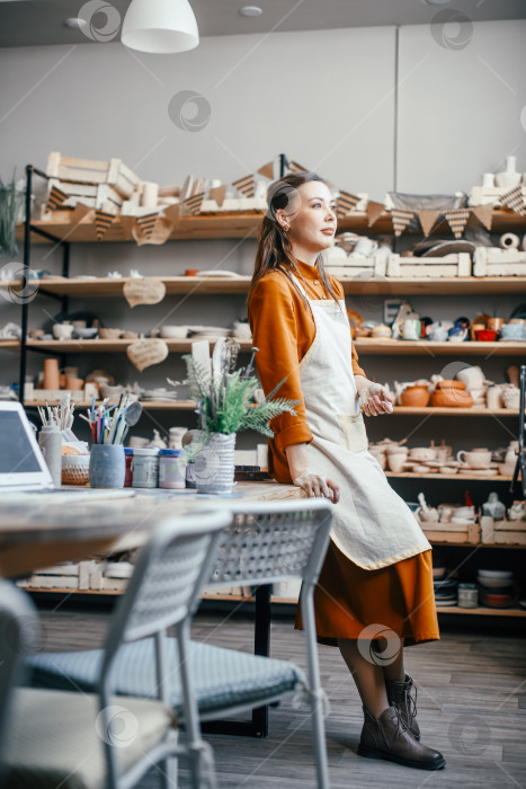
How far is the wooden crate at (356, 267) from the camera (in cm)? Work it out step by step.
Endpoints: (325, 267), (387, 264)
Real size ≈ 31.6 cm
Size in pixels = √((387 − 325)² + (267 − 264)²) = 62 px
Focal length ≈ 820 px
Depth = focal length × real size / size in pixels = 820 × 31.6 / 62 = 417.9 cm
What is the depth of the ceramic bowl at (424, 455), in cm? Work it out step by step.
Endpoints: (408, 454), (436, 454)
Real size ≈ 13.9 cm
Size in pixels = 436 − 408 = 28 px
Depth = focal length × real size / size in pixels = 820 × 13.9 / 28 = 407.1 cm
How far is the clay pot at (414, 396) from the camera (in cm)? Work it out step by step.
Endpoints: (399, 396), (430, 396)
Real size ≈ 15.4 cm
Size in pixels = 430 − 399 = 31 px
Depth = focal length × real size / size in pixels = 820 × 15.4 / 31 = 407.4 cm
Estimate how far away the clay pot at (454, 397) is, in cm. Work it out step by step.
Endpoints: (430, 397), (472, 399)
Real size ≈ 20.9 cm
Size in pixels = √((472 − 430)² + (399 − 397)²) = 42 px
Depth = focal length × real size / size in pixels = 820 × 20.9 / 42 = 408.0 cm
